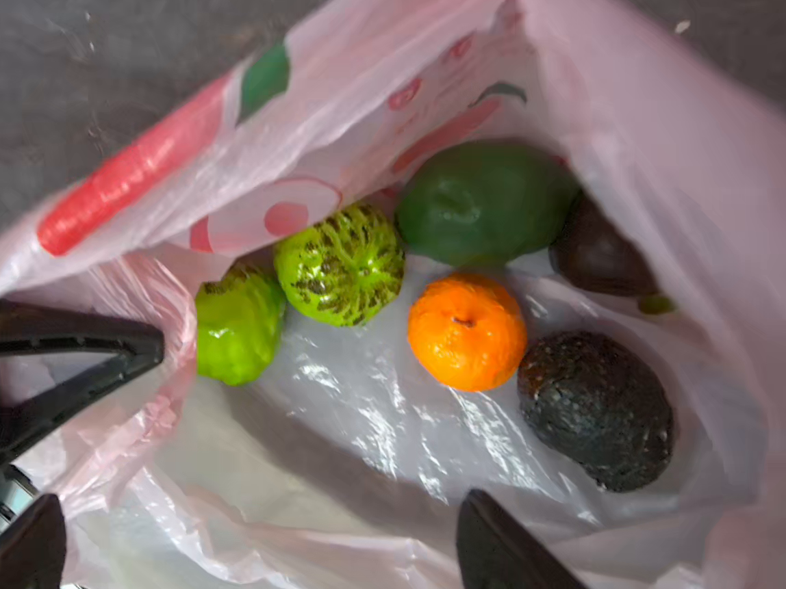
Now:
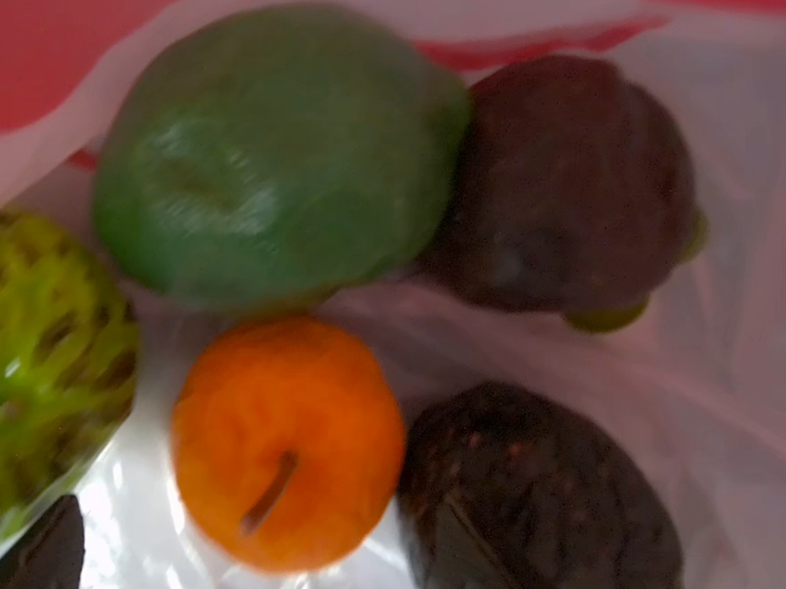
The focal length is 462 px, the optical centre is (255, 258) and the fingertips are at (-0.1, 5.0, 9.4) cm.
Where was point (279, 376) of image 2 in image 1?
[468, 292]
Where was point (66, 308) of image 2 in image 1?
[387, 242]
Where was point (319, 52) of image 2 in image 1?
[511, 161]
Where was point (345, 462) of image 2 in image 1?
[493, 332]
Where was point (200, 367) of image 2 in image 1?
[432, 288]
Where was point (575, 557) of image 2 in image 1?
[596, 388]
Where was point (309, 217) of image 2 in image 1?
[494, 220]
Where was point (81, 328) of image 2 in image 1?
[390, 251]
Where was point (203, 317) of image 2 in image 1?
[431, 275]
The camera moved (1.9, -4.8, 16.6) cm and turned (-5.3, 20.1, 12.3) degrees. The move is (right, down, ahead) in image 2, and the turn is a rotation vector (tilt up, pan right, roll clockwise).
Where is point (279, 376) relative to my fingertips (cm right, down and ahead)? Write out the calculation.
Match in image 1: (468, 292)
Lens distortion: small
Corrected for the turn = (468, 292) rotated by (5.3, -20.1, -12.3) degrees = (291, 222)
Parallax in y = 222 − 376 = -154 px
Pixels from centre = 222 − 258 = -36 px
Depth = (focal length × move down − pixels from centre × move ahead) ÷ parallax = (462 × (-4.8) − (-36) × 16.6) ÷ (-154) = (-2217.6 − (-597.6)) ÷ (-154) = -1620 ÷ (-154) = 10.5 cm
Right of the camera ≈ 0.5 cm
Down from the camera ≈ 2.5 cm
Offset = (right, down, depth) − fingertips = (0.5, 2.5, 10.5) − (-0.1, 5.0, 9.4) = (0.6, -2.5, 1.1) cm
Would closing now pinch that exact spot? no
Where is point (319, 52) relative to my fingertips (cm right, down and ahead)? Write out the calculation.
Match in image 1: (511, 161)
Lens distortion: small
Corrected for the turn = (511, 161) rotated by (5.3, -20.1, -12.3) degrees = (305, 97)
Parallax in y = 97 − 52 = 45 px
Pixels from centre = 97 − 258 = -161 px
Depth = (focal length × move down − pixels from centre × move ahead) ÷ parallax = (462 × (-4.8) − (-161) × 16.6) ÷ 45 = (-2217.6 − (-2672.6)) ÷ 45 = 455 ÷ 45 = 10.1 cm
Right of the camera ≈ 1.4 cm
Down from the camera ≈ -4.2 cm
Offset = (right, down, depth) − fingertips = (1.4, -4.2, 10.1) − (-0.1, 5.0, 9.4) = (1.5, -9.2, 0.7) cm
Would closing now pinch that exact spot? no
